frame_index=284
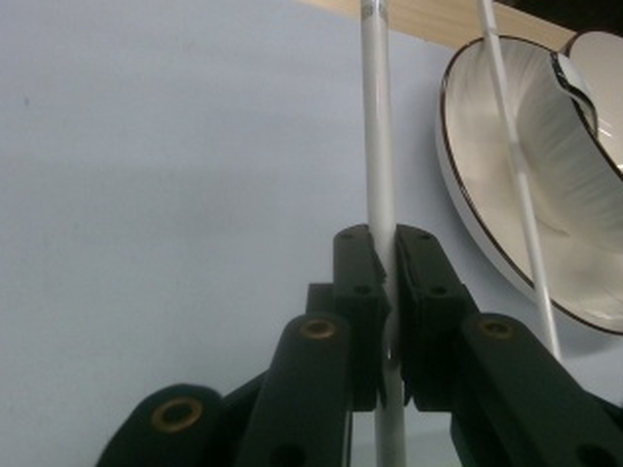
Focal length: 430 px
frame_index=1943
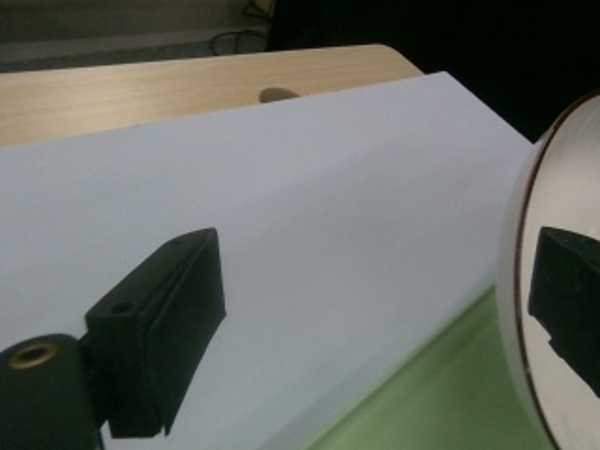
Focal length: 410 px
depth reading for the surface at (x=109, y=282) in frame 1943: 22.4 cm
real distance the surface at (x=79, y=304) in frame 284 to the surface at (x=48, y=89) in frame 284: 8.5 cm
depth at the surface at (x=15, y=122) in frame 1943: 30.1 cm
